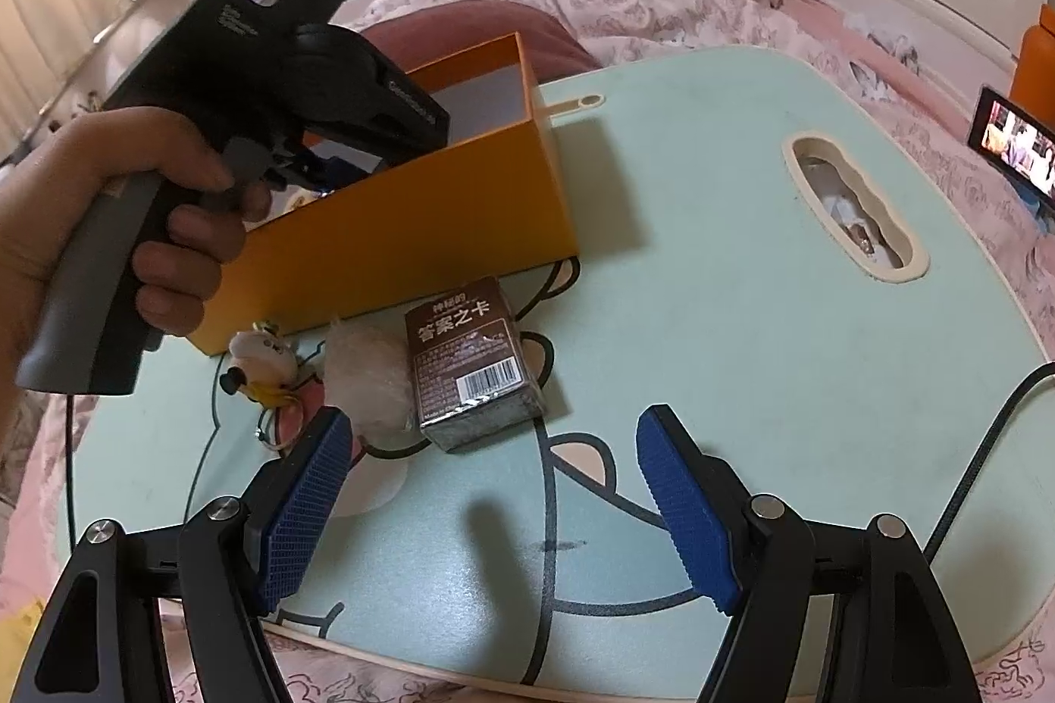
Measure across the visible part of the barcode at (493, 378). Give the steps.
Actual span ≈ 2.1 cm
Edges: (459, 393), (517, 368)
Span in pixels = √((517 − 459)² + (393 − 368)²) = 63 px
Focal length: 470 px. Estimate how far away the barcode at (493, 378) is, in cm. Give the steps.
Distance from the camera = focal length × actual span ÷ span in pixels = 470 × 2.1 ÷ 63 = 15.7 cm
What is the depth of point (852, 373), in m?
0.114
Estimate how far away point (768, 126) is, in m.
0.204
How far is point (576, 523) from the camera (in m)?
0.122
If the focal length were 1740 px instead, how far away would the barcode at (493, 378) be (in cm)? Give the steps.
Distance from the camera = focal length × actual span ÷ span in pixels = 1740 × 2.1 ÷ 63 = 58.0 cm
